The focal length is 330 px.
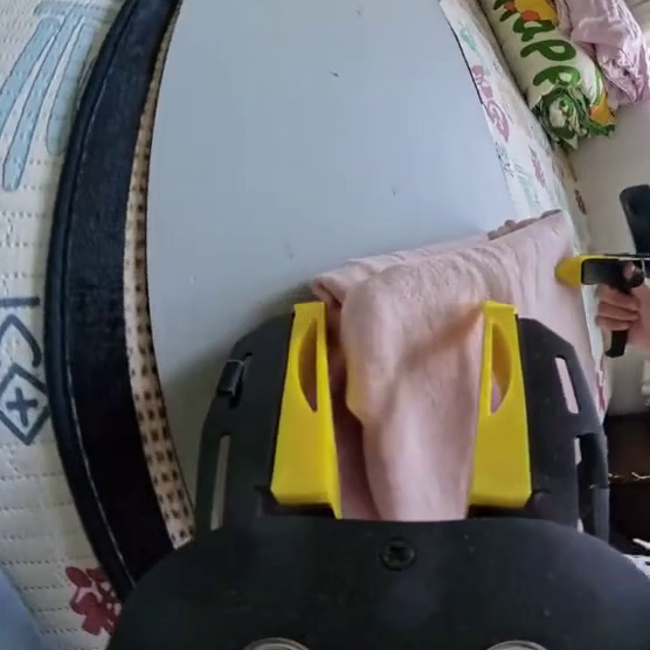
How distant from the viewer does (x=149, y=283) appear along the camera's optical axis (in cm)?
12.2

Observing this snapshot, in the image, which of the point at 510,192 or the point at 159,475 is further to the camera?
the point at 510,192

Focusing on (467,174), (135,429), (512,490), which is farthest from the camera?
(467,174)

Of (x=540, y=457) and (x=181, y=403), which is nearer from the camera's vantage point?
(x=540, y=457)

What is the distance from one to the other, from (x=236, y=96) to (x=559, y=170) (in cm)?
115.9

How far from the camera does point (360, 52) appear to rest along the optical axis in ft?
0.718

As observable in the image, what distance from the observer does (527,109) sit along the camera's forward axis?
71.7 centimetres

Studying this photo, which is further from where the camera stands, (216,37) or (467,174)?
(467,174)

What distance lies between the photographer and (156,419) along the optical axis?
0.119 meters

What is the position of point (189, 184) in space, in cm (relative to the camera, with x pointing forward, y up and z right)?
(13.5, 6.0, -6.3)

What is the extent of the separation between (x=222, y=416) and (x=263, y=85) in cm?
17.7

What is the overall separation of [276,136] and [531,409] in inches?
6.90

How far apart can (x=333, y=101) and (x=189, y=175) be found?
0.390 feet

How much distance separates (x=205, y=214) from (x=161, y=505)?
11.9cm

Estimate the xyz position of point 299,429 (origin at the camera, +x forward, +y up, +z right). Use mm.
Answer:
(81, -26, -7)

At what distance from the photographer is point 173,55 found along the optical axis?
131mm

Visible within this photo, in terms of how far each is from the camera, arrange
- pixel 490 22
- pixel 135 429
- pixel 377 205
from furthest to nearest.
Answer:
pixel 490 22 → pixel 377 205 → pixel 135 429

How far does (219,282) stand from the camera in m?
0.138

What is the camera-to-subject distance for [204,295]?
0.134m

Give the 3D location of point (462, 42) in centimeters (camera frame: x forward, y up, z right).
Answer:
(42.1, 51.6, 21.9)

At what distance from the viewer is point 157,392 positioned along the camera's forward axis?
122 millimetres

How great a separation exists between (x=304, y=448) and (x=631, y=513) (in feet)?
3.155

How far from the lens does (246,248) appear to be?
0.483 ft
